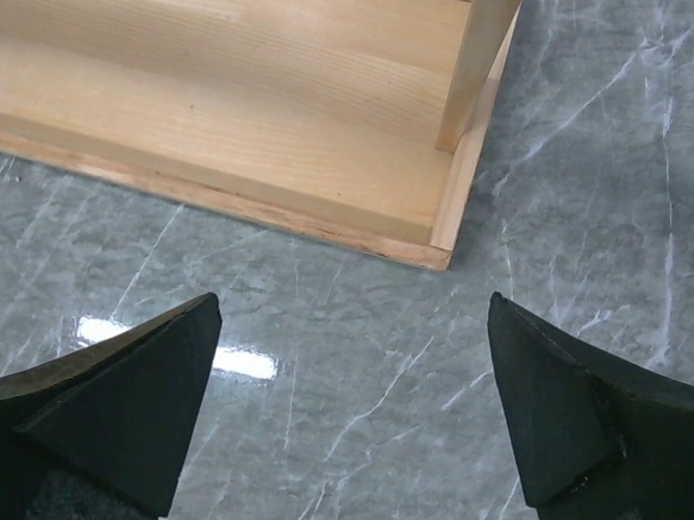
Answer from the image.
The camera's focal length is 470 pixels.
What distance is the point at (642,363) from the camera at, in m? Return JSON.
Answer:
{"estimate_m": 0.357}
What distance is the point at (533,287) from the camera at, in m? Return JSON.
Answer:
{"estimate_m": 0.367}
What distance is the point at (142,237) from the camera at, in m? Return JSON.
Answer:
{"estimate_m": 0.404}
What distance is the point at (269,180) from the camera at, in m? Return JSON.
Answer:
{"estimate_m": 0.385}
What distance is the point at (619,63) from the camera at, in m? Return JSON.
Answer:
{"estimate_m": 0.362}
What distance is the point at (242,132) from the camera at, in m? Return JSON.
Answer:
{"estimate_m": 0.389}
